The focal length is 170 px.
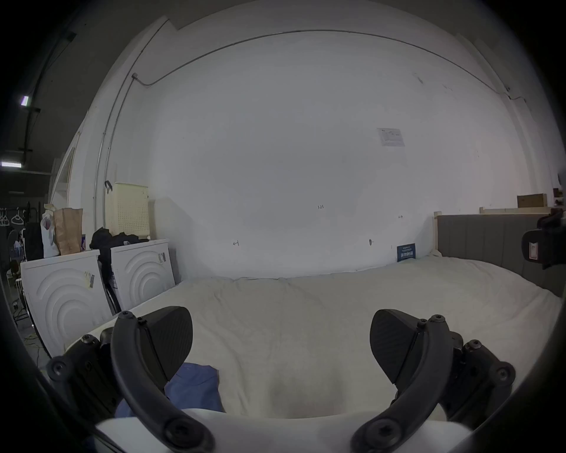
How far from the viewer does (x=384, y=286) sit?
71.2 centimetres

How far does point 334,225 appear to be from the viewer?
3.711ft

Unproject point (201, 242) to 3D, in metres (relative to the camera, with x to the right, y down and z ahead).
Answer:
(-0.668, 0.123, 1.272)

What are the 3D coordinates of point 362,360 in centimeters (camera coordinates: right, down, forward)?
(20.3, 34.4, 31.2)

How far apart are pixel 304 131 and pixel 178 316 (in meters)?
1.329

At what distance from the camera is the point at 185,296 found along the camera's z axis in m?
0.801

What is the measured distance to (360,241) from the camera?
1.110 m

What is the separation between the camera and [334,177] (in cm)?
111.9

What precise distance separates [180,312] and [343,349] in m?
0.480

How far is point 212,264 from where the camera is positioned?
1264 mm

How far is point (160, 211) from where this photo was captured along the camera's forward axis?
4.359 feet

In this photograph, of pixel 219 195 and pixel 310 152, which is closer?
pixel 310 152

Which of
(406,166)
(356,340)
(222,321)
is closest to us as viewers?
(356,340)

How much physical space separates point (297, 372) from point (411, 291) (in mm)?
609

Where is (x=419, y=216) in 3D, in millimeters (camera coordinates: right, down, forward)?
(1071, -84, 1037)

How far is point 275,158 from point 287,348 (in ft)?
3.767

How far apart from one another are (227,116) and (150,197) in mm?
1091

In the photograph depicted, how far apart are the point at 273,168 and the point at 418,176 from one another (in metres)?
1.172

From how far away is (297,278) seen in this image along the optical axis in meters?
1.051

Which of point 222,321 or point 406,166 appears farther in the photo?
point 406,166

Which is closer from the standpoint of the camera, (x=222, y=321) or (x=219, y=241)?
(x=222, y=321)

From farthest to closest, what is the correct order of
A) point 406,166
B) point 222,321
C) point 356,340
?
point 406,166 → point 222,321 → point 356,340

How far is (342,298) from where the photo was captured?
68.9 centimetres
